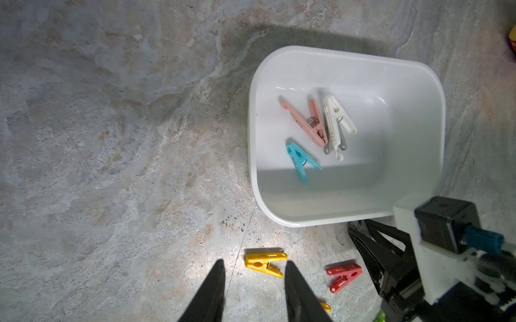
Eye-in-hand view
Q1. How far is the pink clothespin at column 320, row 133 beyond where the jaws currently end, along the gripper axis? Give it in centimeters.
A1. Approximately 17.5 centimeters

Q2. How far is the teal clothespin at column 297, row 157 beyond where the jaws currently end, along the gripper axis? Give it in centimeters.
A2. Approximately 15.4 centimeters

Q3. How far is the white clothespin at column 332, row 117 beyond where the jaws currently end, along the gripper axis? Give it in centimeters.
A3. Approximately 17.8 centimeters

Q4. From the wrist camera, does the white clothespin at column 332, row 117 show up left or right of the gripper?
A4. Right

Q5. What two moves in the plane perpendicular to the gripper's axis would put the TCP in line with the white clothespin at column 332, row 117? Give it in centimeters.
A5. Right 10.4 centimeters / up 3.2 centimeters

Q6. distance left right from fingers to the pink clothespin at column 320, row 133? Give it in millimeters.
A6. Right 89 millimeters

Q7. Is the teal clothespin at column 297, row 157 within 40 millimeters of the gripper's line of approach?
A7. No

